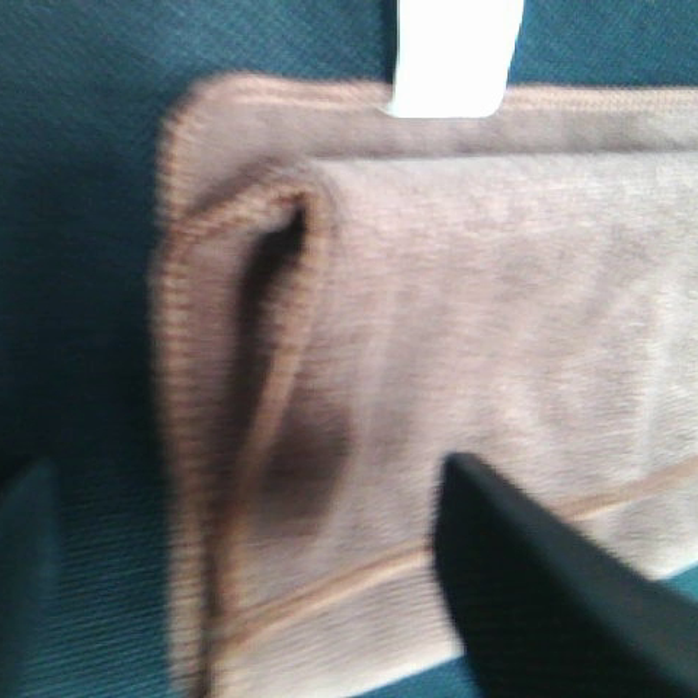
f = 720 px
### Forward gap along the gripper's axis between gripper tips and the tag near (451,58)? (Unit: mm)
67 mm

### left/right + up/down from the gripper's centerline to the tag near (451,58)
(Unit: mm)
Right: 47 mm and up: 69 mm

